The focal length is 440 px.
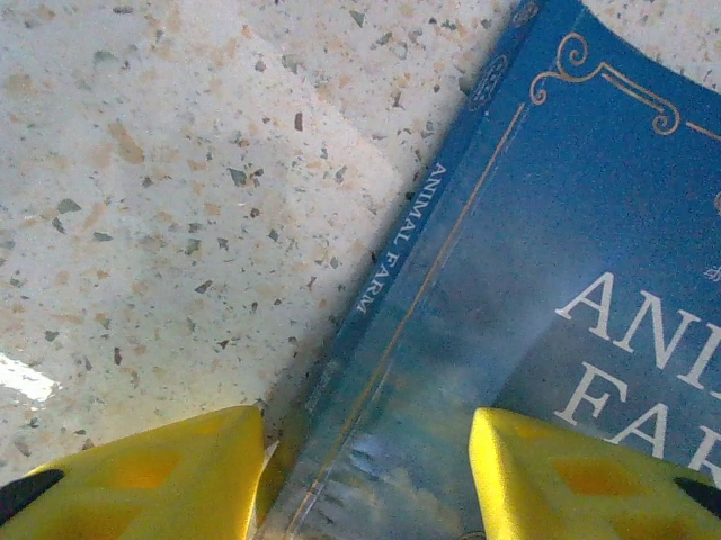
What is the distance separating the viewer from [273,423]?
9.4cm

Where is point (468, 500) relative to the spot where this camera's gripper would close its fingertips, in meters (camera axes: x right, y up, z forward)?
(0.022, -0.017, 0.003)

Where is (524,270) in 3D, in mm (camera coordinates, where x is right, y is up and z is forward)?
(33, 0, 88)

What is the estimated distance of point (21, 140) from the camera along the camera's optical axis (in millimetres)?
72

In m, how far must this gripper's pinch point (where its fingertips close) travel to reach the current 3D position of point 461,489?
0.025

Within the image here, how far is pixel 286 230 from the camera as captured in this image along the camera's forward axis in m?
0.088

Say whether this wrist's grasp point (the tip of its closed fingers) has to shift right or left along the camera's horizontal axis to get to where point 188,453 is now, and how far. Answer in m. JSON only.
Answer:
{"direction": "left", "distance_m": 0.029}

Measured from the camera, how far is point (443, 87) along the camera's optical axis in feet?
0.304

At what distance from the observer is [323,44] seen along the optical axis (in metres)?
0.084

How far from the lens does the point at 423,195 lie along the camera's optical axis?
8.9cm

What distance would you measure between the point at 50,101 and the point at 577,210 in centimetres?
9.9

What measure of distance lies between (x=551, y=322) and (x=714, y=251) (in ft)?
0.130

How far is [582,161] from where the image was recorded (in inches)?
3.54

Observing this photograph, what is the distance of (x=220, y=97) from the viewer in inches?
3.14

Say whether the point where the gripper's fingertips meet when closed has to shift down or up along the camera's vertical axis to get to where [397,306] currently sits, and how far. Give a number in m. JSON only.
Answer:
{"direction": "up", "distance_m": 0.027}

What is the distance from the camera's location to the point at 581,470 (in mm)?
70

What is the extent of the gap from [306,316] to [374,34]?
59mm

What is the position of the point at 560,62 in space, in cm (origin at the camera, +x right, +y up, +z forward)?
(4.0, 4.2, 8.7)

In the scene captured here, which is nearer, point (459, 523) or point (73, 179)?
point (73, 179)

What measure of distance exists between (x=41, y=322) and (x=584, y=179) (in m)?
0.107

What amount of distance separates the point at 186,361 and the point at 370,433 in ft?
0.128

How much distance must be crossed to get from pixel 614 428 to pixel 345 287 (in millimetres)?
65

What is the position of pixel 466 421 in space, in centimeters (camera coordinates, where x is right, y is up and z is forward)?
(2.2, -3.1, 9.0)
